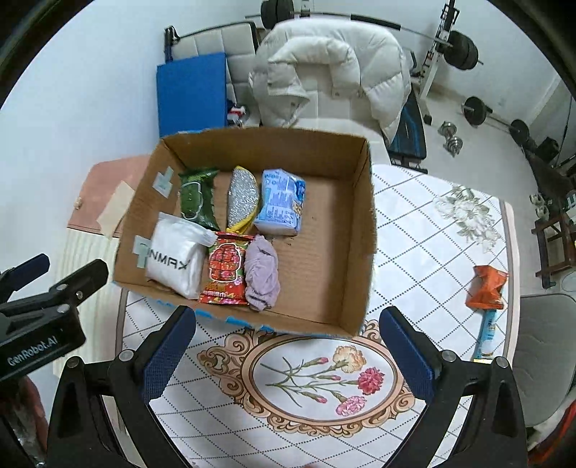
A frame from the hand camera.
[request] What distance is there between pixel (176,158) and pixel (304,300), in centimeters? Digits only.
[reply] 34.1
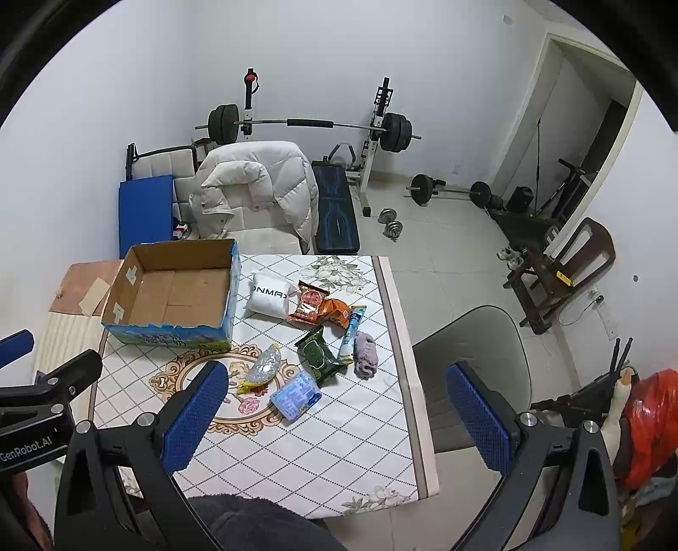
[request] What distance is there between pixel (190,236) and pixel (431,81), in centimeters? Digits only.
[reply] 218.0
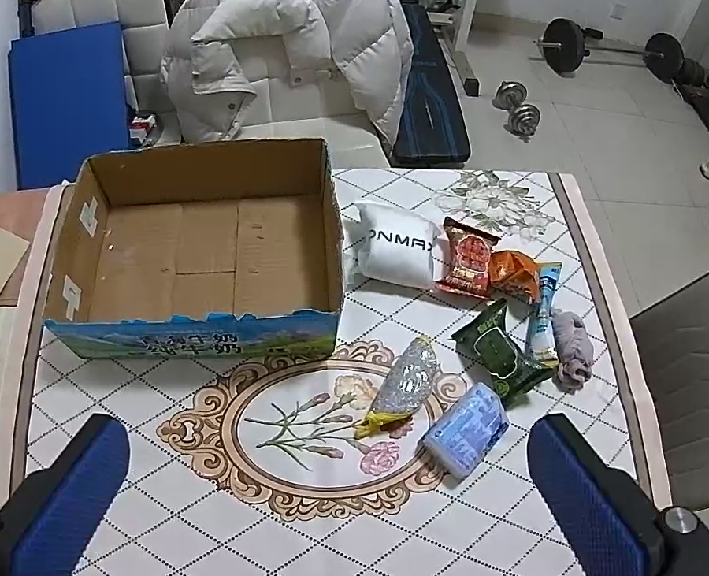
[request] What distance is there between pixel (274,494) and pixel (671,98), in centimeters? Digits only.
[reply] 292.5
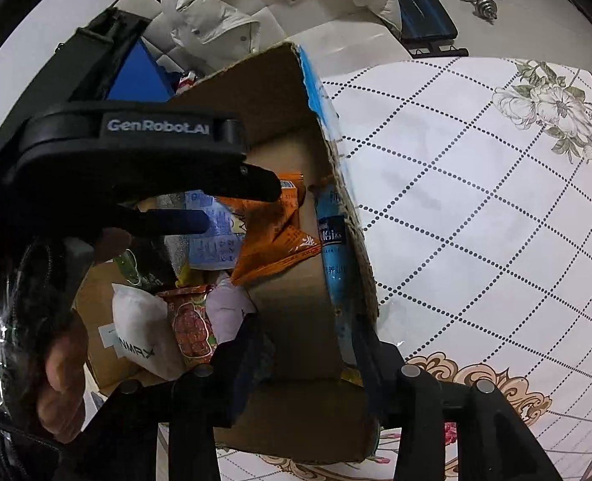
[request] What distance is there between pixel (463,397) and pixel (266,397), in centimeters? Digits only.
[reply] 18.8
